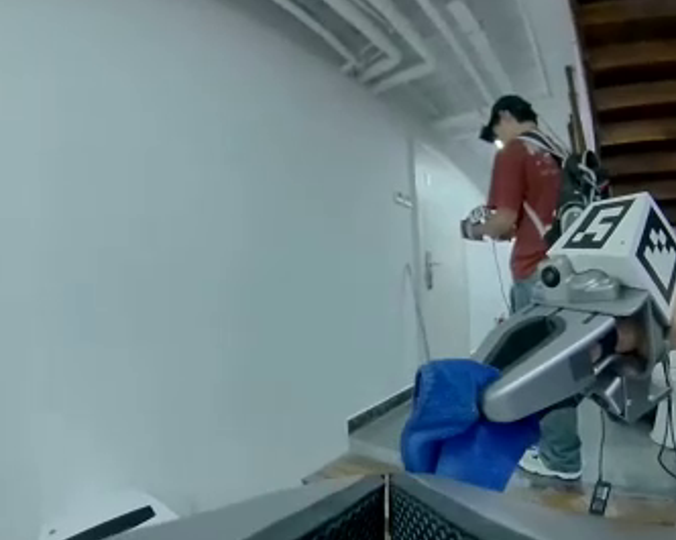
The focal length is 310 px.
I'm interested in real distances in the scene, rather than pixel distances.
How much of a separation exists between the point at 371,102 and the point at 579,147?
1.90m

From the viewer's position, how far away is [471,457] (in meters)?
0.15

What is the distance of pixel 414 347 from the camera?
2196mm

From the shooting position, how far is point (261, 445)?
1.21m

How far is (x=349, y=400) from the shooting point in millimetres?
1648

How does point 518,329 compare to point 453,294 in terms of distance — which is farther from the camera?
point 453,294

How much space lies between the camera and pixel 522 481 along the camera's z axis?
90.3cm

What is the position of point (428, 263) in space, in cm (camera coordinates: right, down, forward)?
(73.5, -6.1, 245.0)

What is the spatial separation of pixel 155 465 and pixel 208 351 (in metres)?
0.46

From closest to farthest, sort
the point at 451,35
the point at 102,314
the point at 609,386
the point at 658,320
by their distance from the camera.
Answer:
the point at 658,320, the point at 609,386, the point at 102,314, the point at 451,35

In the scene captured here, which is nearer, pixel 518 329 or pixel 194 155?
pixel 518 329

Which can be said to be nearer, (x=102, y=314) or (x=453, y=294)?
(x=102, y=314)

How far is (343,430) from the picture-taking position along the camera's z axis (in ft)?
5.16

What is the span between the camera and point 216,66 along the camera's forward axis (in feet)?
4.23

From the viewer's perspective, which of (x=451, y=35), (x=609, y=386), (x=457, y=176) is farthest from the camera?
(x=457, y=176)

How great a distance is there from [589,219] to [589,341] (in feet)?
0.37

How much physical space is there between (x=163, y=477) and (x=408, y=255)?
1.99 m

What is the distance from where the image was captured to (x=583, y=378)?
0.468 ft

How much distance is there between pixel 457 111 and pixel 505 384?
9.743ft

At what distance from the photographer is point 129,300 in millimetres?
958

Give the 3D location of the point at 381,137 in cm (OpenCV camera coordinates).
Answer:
(29.6, -96.9, 218.1)

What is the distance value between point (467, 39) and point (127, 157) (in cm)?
195.6

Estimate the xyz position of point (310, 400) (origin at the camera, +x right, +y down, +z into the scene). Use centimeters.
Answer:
(-15.0, 64.4, 145.2)
